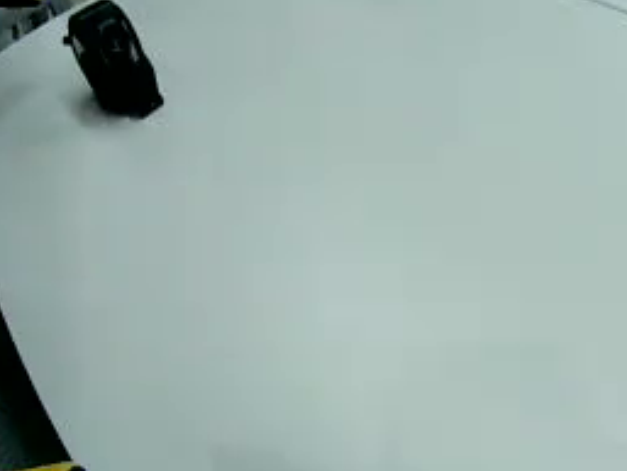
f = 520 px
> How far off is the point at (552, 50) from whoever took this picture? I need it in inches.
15.1 inches or so.
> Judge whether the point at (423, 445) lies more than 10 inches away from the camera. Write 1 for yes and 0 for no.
0
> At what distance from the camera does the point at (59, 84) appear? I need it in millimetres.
Estimated at 469 millimetres.
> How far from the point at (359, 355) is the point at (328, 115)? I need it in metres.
~0.185 metres
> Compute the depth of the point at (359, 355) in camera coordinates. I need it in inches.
9.1 inches, roughly.
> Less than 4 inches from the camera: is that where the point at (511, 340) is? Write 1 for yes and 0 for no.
0
